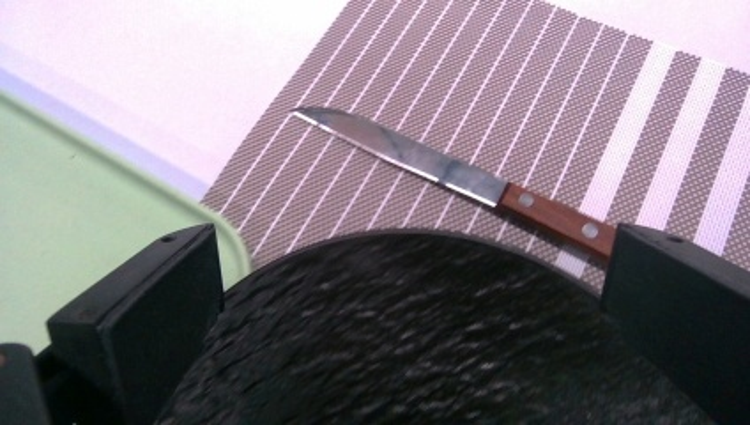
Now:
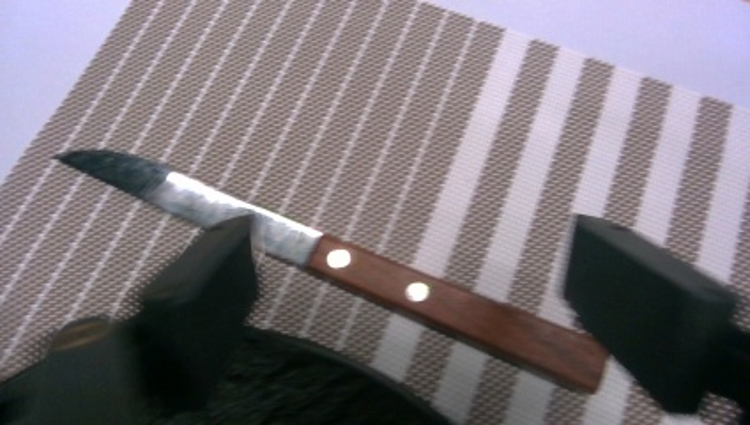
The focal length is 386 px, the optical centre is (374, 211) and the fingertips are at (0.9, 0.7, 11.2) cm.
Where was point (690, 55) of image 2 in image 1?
out of view
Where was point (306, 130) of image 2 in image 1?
[488, 107]
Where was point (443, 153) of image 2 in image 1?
[601, 133]
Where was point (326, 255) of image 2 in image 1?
[515, 197]
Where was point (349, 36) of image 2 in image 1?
[521, 39]
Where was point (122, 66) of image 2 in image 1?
[337, 54]
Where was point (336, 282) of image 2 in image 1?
[522, 218]
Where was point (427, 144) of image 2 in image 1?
[587, 125]
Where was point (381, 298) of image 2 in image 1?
[559, 232]
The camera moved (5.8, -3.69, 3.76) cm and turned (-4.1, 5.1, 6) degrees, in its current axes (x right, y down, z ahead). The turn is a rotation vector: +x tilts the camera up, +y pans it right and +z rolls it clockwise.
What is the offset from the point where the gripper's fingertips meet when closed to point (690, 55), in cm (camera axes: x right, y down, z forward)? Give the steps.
Match in image 1: out of view, so can't triangulate
Depth ~ 15.3 cm
Right of the camera ~ 12.7 cm
Down from the camera ~ -6.3 cm
Offset = (right, down, depth) - fingertips = (12.7, -6.3, 15.3) - (0.9, 0.7, 11.2) = (11.8, -7.0, 4.1) cm
Between the fingers? no
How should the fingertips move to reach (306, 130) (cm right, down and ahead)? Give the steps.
Match in image 1: (488, 107)
Lens distortion: small
Without the rotation = (488, 107) rotated by (4.1, -5.1, -6) degrees = (441, 70)
Parallax in x = 441 - 306 = 135 px
Pixels from centre = 441 - 374 = 67 px
Depth = (focal length * move right - pixels from centre * move ahead) / parallax = (386 * 5.8 - 67 * 3.76) / 135 = (2238.8 - 251.92) / 135 = 1986.88 / 135 = 14.7 cm
Right of the camera = (x - centre x) * depth / focal length = (306 - 374) * 14.7 / 386 = -2.6 cm
Down from the camera = (y - centre y) * depth / focal length = (130 - 211) * 14.7 / 386 = -3.1 cm
Offset = (right, down, depth) - fingertips = (-2.6, -3.1, 14.7) - (0.9, 0.7, 11.2) = (-3.5, -3.8, 3.5) cm
Between the fingers? no
